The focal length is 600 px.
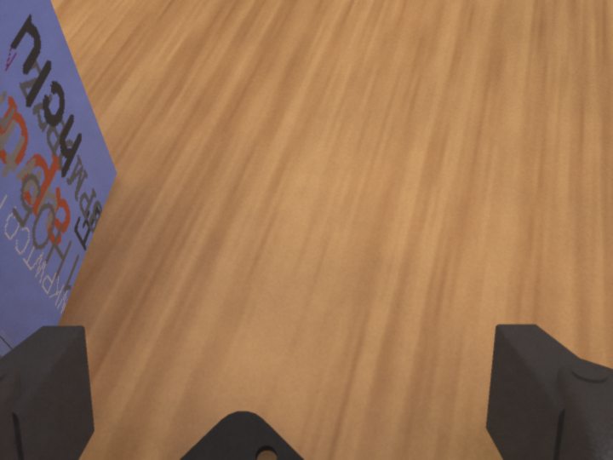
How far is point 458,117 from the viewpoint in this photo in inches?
6.70

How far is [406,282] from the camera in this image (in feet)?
0.456

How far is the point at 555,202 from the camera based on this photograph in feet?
0.501

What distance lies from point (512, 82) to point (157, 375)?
129 millimetres

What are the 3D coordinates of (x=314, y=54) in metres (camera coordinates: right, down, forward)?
(0.002, -0.054, 0.186)

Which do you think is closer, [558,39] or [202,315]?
[202,315]

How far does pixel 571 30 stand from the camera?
0.635 ft

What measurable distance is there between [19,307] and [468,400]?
3.55 inches

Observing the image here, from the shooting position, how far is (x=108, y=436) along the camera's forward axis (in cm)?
11.8

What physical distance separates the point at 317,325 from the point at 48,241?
0.193 ft

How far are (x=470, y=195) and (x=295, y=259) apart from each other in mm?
48

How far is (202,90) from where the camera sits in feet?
0.580

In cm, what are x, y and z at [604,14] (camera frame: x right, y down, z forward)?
(9.8, -7.1, 19.9)

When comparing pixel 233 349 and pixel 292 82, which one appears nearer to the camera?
pixel 233 349

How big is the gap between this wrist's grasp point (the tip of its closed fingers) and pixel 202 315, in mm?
33

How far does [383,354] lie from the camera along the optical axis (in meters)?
0.129

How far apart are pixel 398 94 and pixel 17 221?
109mm

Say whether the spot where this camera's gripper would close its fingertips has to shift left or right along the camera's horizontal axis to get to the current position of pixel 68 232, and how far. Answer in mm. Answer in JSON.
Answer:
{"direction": "left", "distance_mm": 50}

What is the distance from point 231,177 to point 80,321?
2.02 inches

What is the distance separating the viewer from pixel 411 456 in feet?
0.382

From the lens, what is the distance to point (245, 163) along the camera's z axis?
160 mm

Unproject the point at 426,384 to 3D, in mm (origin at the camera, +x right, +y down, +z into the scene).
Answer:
(25, 32, 125)

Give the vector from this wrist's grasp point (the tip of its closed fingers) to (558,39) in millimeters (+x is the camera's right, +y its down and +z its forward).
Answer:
(82, -87, 81)
